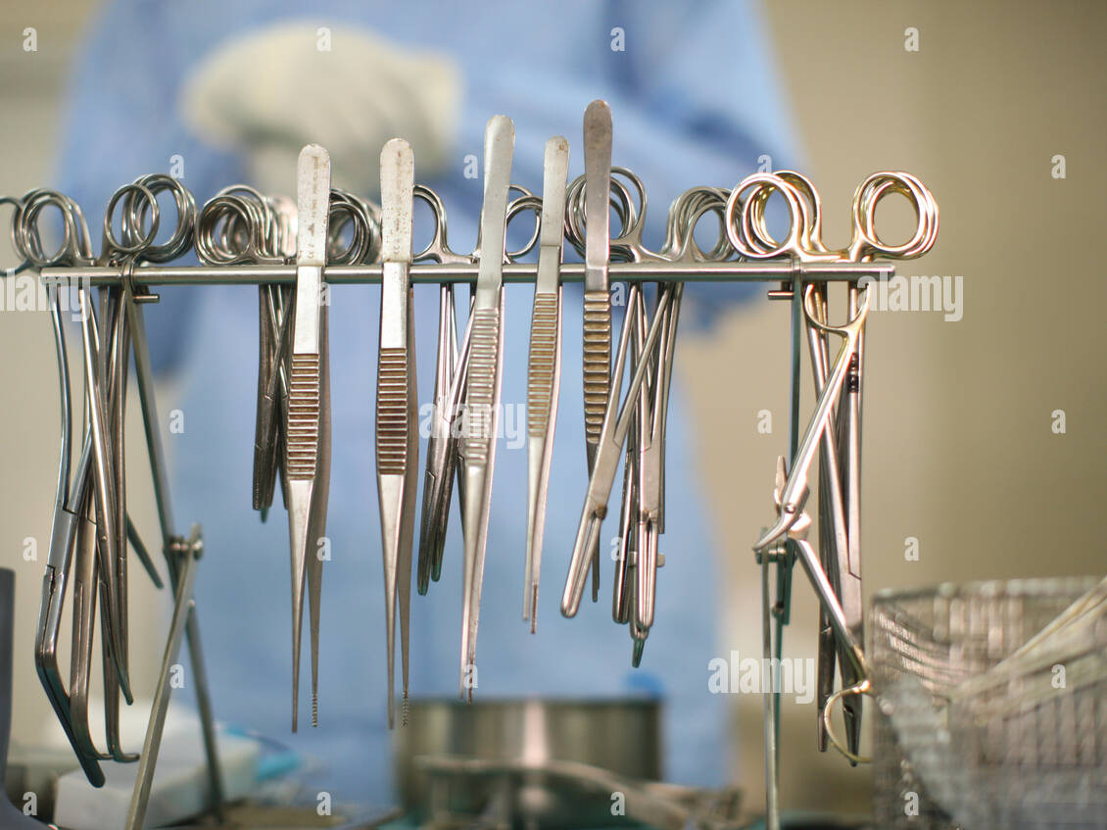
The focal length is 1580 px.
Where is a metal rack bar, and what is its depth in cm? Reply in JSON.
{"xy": [459, 274], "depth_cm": 51.5}
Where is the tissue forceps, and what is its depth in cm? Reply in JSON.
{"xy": [396, 404], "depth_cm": 50.1}
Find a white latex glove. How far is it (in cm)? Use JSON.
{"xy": [323, 102], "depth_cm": 94.0}
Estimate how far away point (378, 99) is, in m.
0.94
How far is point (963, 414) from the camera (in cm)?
91.2
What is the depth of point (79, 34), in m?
0.99
